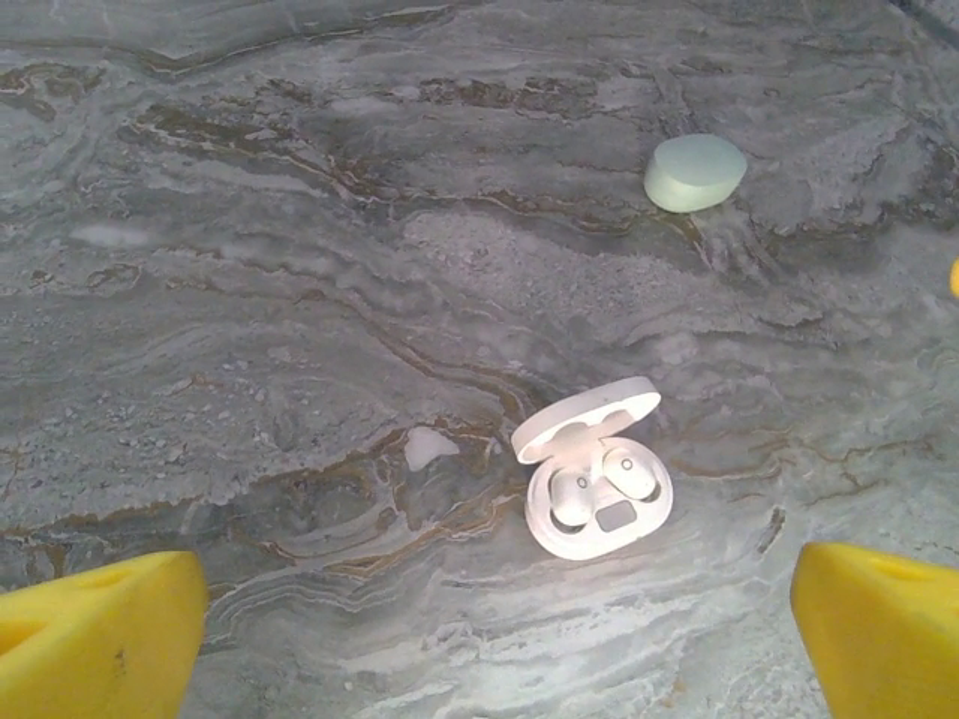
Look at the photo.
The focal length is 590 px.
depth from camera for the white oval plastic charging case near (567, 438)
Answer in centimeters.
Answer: 22 centimeters
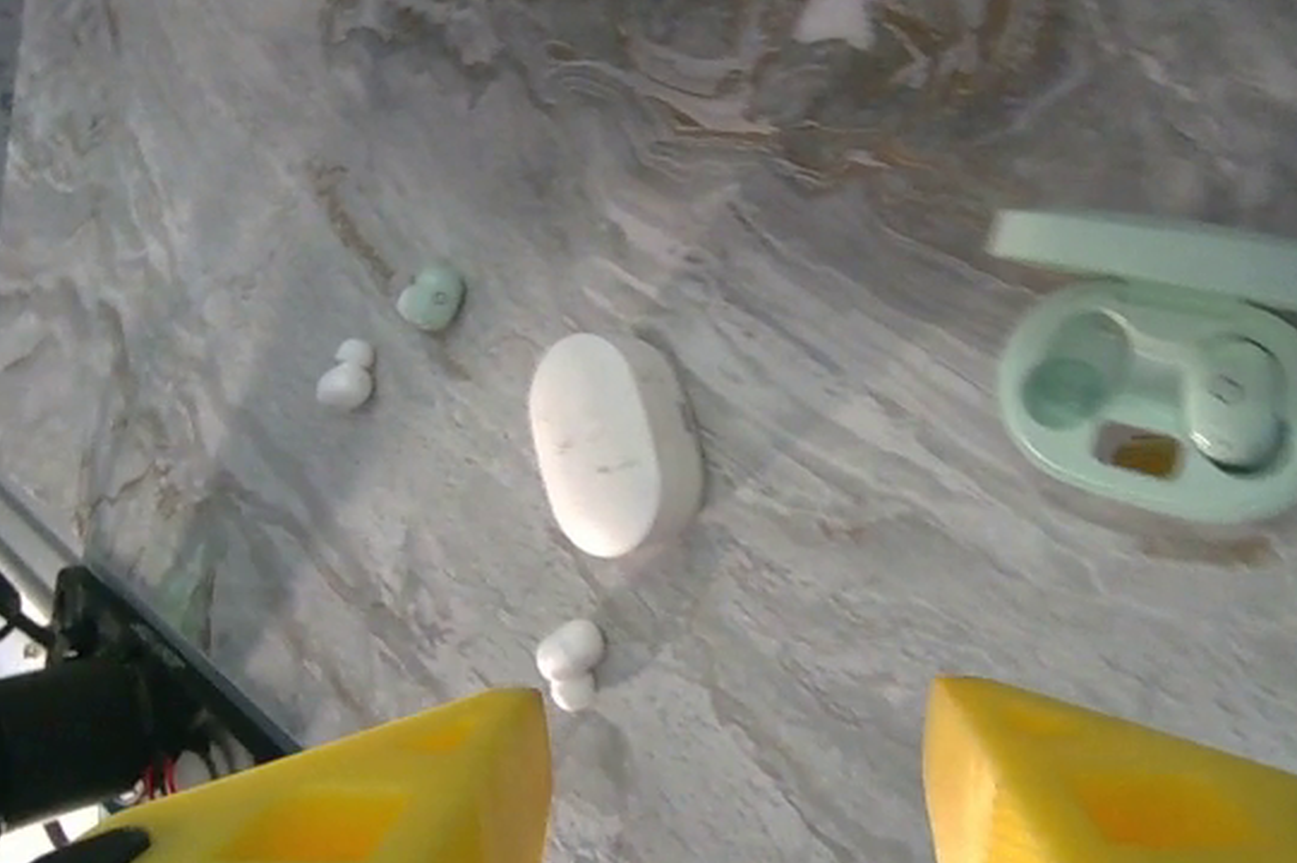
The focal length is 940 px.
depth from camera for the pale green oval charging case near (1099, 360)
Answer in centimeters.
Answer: 18 centimeters
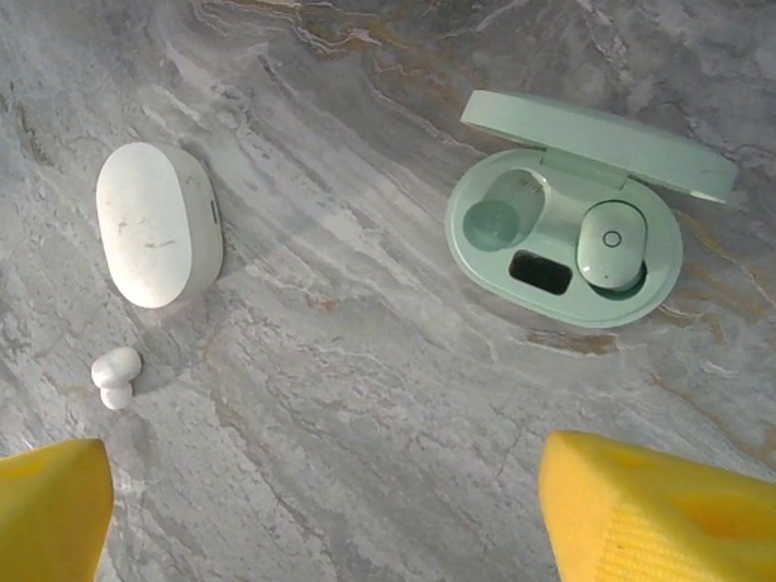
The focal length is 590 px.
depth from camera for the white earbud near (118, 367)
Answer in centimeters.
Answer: 23 centimeters
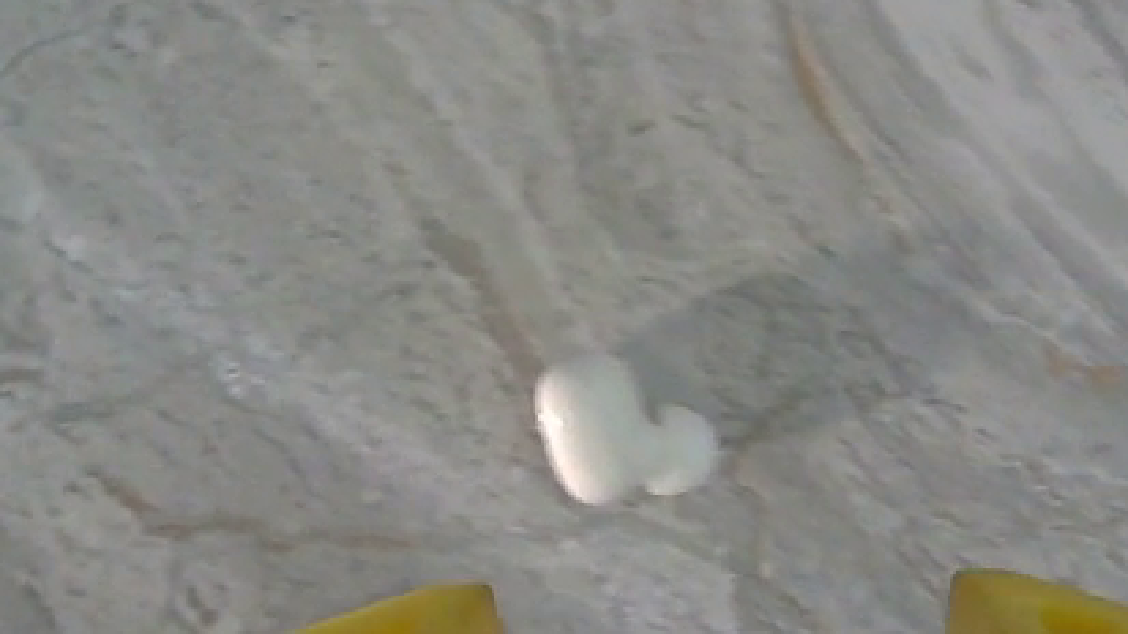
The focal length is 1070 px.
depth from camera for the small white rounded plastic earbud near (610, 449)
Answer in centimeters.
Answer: 16 centimeters
